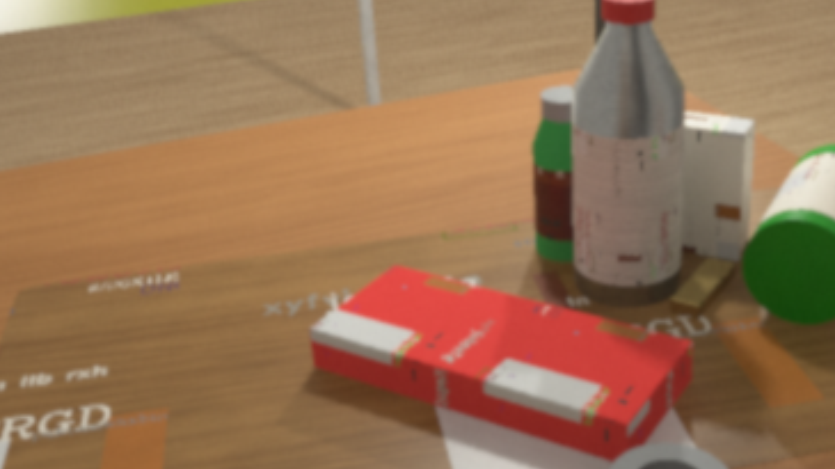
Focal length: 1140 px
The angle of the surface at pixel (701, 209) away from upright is 0°.
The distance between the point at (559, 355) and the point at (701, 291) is 12.6 cm.
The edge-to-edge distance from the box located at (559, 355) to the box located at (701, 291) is 6.0 cm.
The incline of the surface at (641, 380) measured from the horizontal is 1°.
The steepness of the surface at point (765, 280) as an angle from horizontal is 90°.
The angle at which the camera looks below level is 27°.
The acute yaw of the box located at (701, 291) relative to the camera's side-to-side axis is 55°.
